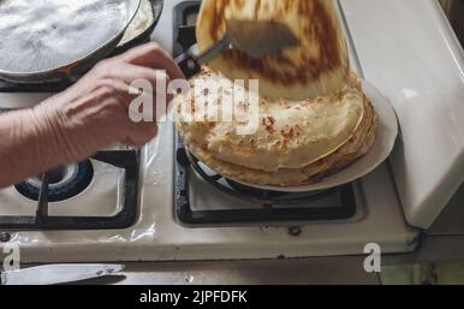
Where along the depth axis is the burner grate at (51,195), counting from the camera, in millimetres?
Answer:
1002 millimetres
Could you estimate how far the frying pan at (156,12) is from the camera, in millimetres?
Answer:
1192 millimetres
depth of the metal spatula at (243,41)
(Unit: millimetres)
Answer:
882 millimetres
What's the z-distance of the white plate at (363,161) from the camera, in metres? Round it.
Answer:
0.98 metres
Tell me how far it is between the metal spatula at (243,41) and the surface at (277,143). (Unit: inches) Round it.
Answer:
5 inches
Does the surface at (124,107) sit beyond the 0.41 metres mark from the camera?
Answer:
Yes
